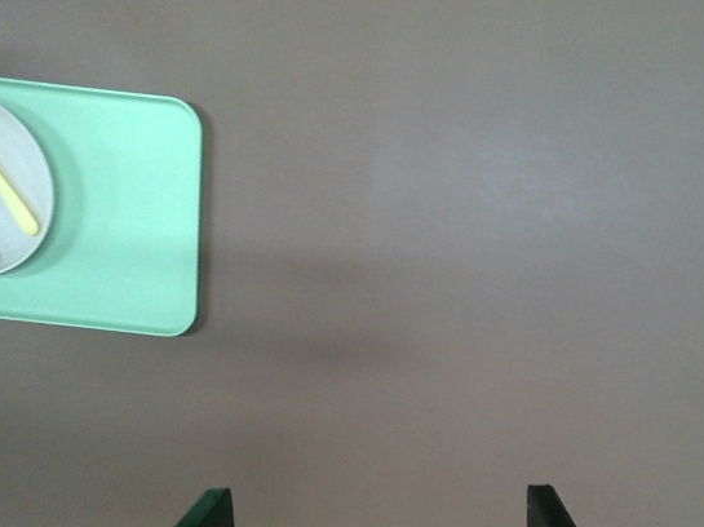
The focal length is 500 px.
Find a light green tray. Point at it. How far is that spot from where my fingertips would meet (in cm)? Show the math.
Where the fingertips would meet: at (381, 494), depth: about 16.4 cm
Light green tray: at (114, 265), depth: about 57.3 cm
Ahead = object depth - fingertip depth = 57.3 - 16.4 = 40.9 cm
Right of the fingertips: about -33.5 cm
Down from the fingertips: about -11.4 cm
Distance = sqrt(ahead^2 + right^2 + down^2) = sqrt(40.9^2 + (-33.5)^2 + (-11.4)^2) = 54.1 cm
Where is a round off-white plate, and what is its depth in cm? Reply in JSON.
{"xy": [21, 162], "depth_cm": 55.0}
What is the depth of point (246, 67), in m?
0.533
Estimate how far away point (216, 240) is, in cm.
56.9
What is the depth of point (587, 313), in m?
0.575
